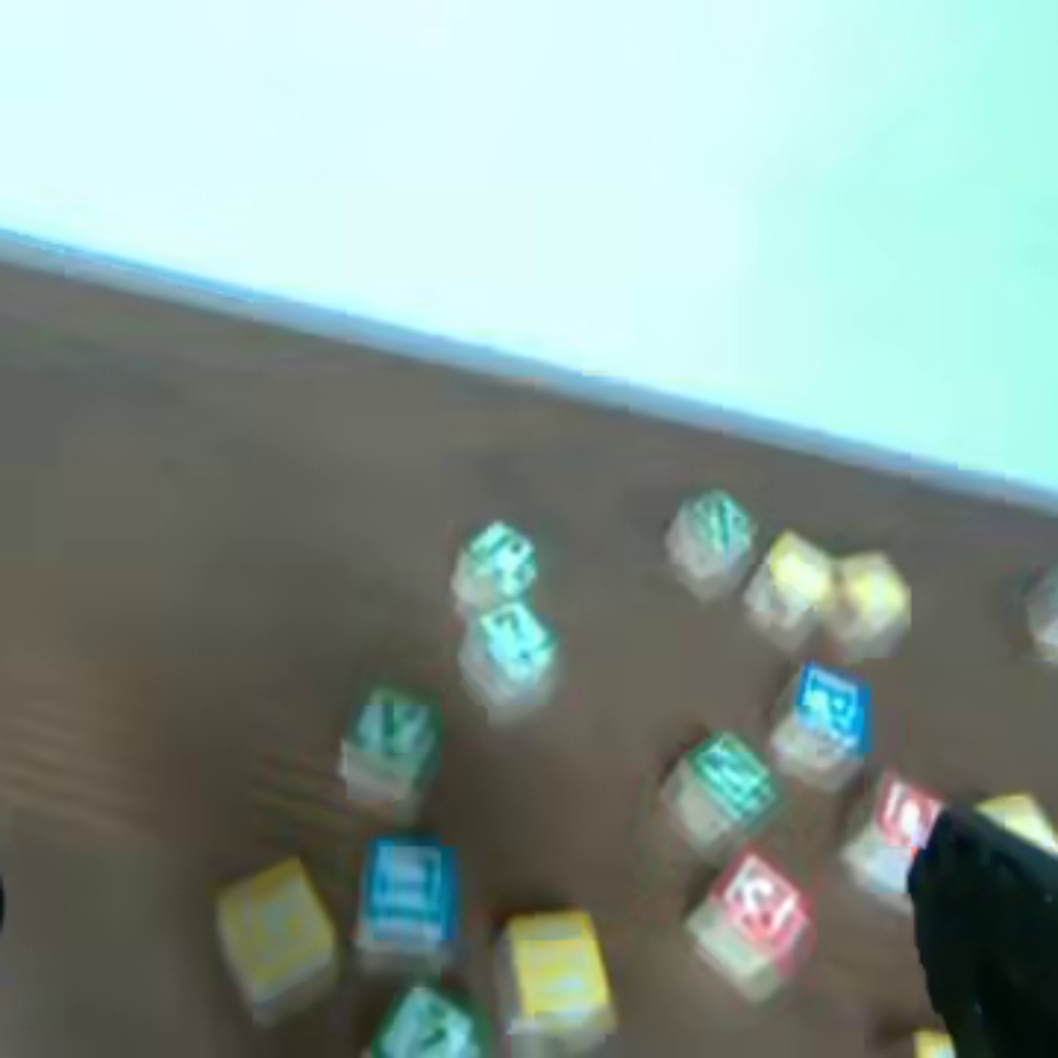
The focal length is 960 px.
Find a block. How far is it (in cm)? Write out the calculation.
Location: (274, 921)
Endpoints: (230, 964), (327, 916)
Size in pixels = √((327 - 230)² + (964 - 916)²) = 108 px
Actual size ≈ 3.4 cm
Distance from the camera = focal length × actual size / size in pixels = 960 × 3.4 / 108 = 30.2 cm
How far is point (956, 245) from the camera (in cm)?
49.7
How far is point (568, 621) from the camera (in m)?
0.462
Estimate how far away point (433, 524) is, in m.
0.487
